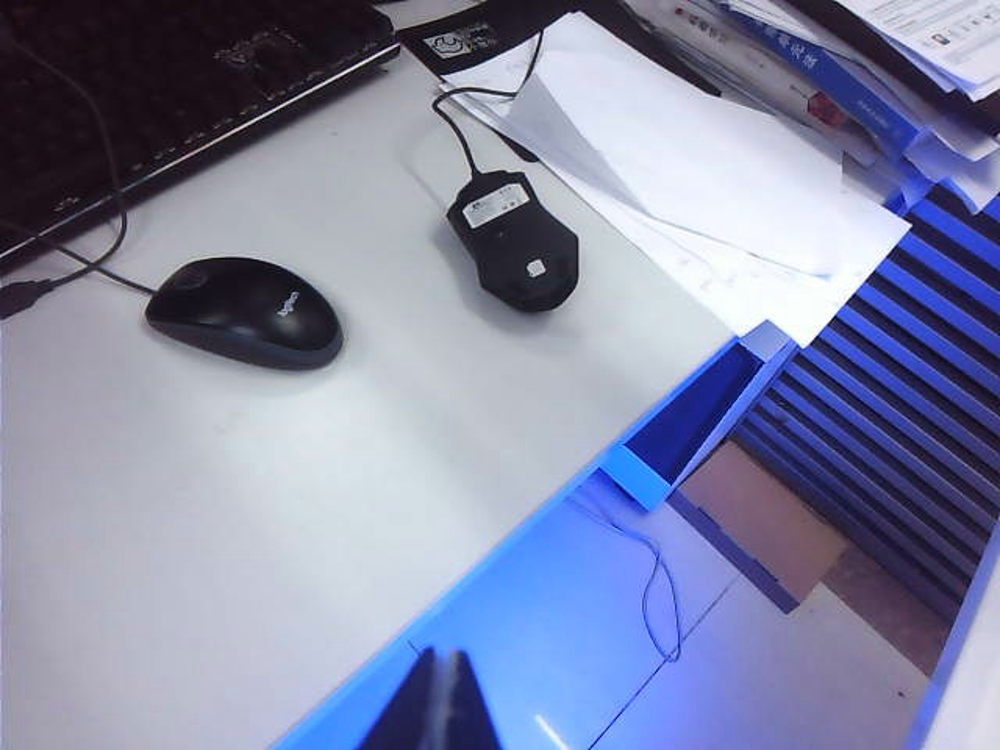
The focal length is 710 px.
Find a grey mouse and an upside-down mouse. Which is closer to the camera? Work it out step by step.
Grey mouse: pixel (244, 311), depth: about 39.9 cm
Upside-down mouse: pixel (514, 238), depth: about 46.8 cm
Depths: 39.9 < 46.8
Answer: grey mouse
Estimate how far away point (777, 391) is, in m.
1.28
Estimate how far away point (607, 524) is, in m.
1.26
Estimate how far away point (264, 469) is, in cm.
38.0
